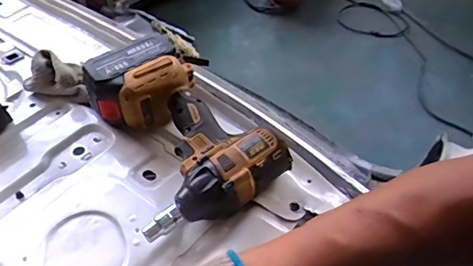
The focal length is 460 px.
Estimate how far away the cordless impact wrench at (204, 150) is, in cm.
51.1
